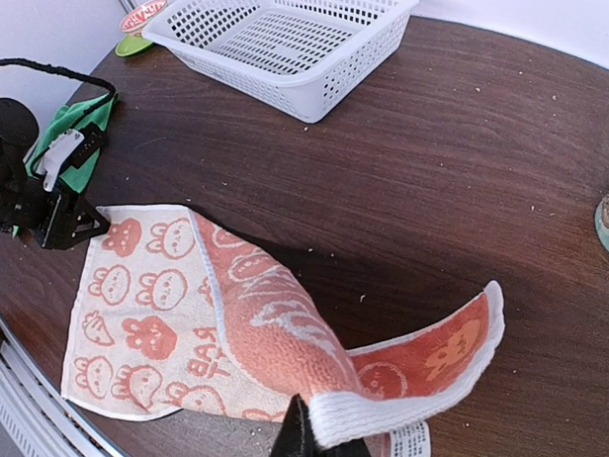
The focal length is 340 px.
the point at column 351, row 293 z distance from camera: 29.0 centimeters.
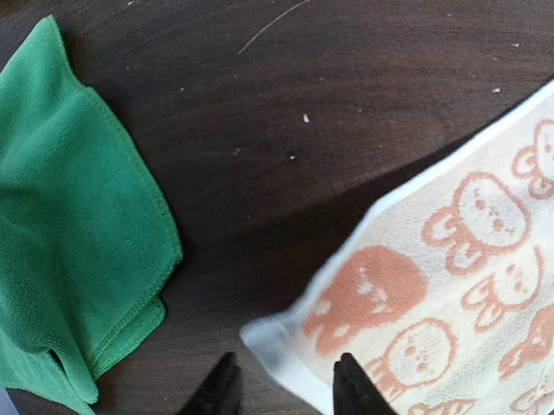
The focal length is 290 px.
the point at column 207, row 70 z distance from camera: 14.4 centimeters.
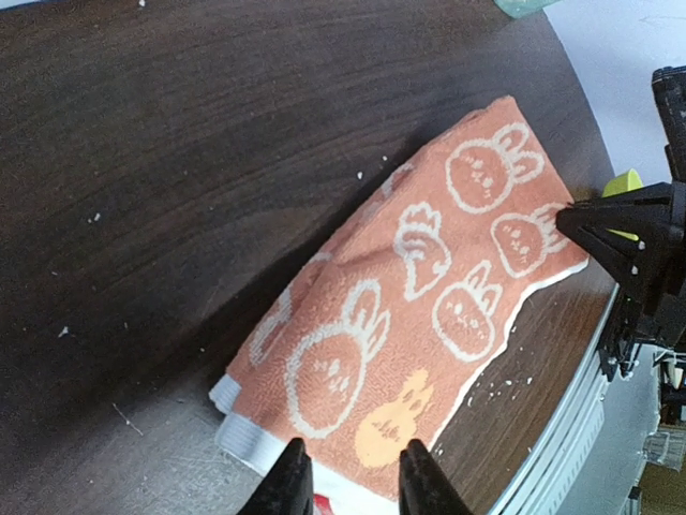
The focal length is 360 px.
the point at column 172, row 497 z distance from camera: 12.5 centimeters.
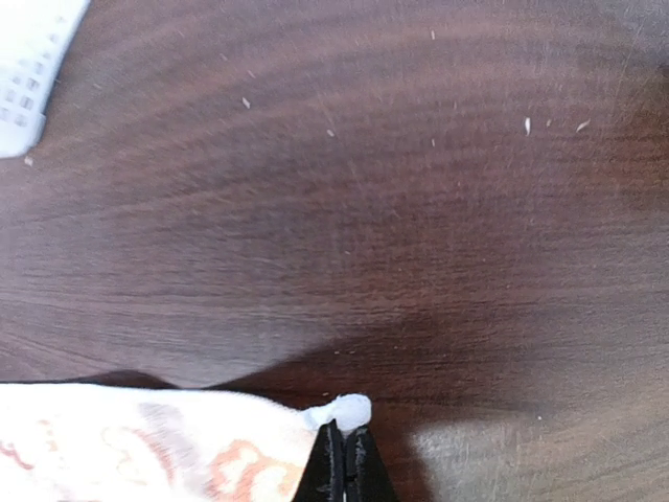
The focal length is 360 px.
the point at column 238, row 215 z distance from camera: 12.8 centimeters.
